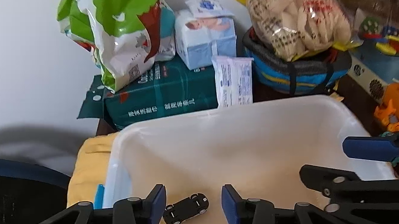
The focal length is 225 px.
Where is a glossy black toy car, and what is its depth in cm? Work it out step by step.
Pixel: (186, 208)
Endpoints: (181, 199), (190, 218)
Size in pixels = √((190 − 181)² + (218 − 199)²) = 21 px
Actual size ≈ 2.9 cm
Depth = focal length × actual size / size in pixels = 225 × 2.9 / 21 = 31.1 cm
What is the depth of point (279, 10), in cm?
38.6
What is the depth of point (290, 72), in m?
0.40
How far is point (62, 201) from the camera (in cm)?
60.5
